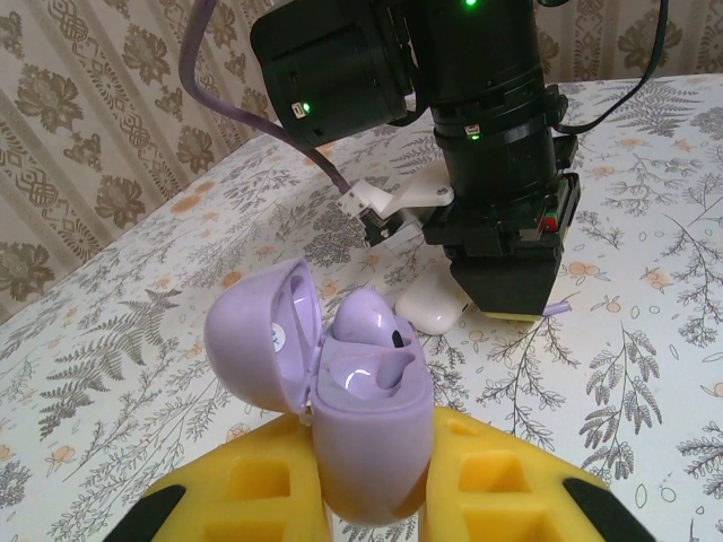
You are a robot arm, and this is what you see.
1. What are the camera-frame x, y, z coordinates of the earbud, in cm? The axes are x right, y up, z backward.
(0.0, -1.0, -8.9)
